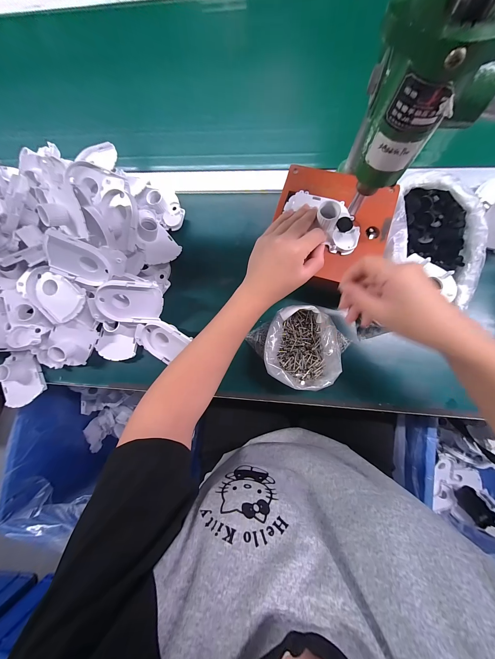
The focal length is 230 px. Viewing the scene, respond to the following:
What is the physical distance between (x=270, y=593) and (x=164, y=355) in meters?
0.289

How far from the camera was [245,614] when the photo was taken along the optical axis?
167 mm

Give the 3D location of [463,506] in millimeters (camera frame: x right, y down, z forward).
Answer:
(593, 485, 638)

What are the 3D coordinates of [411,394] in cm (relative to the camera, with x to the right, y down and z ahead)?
(24.0, 9.5, 34.0)

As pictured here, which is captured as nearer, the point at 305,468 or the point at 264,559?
the point at 264,559

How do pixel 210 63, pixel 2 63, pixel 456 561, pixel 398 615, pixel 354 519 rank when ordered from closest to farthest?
pixel 398 615
pixel 456 561
pixel 354 519
pixel 2 63
pixel 210 63

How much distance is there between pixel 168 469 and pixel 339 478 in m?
0.195

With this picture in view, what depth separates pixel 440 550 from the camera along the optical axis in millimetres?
190

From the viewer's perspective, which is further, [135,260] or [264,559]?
[135,260]

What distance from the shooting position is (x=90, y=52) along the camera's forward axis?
0.939m

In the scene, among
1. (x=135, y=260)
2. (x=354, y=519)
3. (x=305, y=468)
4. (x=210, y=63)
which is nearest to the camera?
(x=354, y=519)

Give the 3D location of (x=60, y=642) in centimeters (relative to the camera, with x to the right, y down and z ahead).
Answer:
(-10.9, 18.3, 13.6)

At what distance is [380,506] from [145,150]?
172.0cm

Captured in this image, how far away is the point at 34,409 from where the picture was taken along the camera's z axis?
54.1cm

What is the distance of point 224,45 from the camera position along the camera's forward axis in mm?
995

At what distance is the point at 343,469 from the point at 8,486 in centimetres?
71.0

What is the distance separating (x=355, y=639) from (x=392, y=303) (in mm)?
252

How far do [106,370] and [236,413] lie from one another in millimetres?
279

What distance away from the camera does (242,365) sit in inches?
14.39

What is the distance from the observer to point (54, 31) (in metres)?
0.829

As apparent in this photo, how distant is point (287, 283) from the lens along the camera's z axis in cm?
28.1

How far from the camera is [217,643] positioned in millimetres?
156

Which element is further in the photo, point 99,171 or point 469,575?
point 99,171
